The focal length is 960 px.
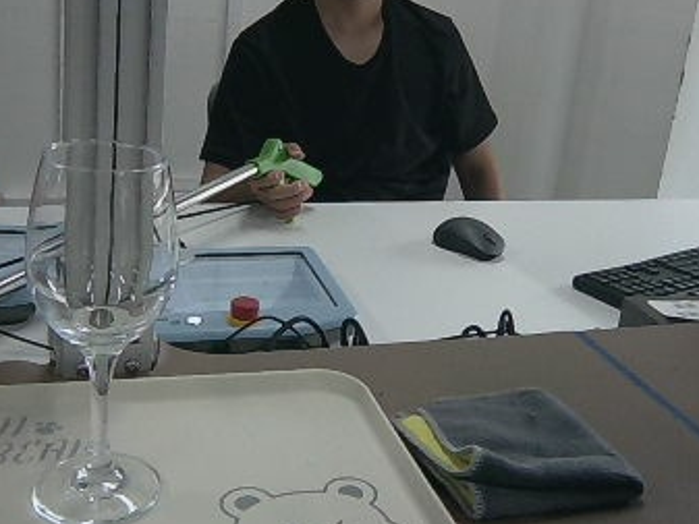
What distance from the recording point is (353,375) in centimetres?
72.5

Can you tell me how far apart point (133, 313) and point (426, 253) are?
0.844 m

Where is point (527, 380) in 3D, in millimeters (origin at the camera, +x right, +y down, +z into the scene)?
(138, 91, 745)

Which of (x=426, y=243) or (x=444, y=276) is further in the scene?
(x=426, y=243)

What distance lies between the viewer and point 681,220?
1.585 meters

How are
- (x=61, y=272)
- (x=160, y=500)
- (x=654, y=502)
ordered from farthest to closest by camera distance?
(x=654, y=502), (x=160, y=500), (x=61, y=272)

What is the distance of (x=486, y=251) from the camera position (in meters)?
1.314

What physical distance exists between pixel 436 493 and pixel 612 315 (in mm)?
640

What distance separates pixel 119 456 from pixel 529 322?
64.3 cm

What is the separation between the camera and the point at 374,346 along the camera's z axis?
774 millimetres

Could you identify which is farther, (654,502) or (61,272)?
(654,502)

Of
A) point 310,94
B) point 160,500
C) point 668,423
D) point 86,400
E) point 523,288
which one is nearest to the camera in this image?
point 160,500

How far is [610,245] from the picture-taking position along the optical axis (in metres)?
1.433

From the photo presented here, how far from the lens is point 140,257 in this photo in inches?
19.13

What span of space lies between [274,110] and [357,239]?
435 mm

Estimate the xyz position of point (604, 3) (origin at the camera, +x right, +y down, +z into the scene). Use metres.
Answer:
(0.669, -0.680, 2.491)

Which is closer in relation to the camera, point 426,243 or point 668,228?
point 426,243

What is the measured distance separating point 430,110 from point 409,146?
0.267 feet

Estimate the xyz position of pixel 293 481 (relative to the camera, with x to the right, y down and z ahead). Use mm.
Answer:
(-33, 131, 583)

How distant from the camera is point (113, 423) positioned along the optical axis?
24.57 inches

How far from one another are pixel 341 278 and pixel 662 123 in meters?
1.464

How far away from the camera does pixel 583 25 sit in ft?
8.409

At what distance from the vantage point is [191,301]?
101.6 centimetres
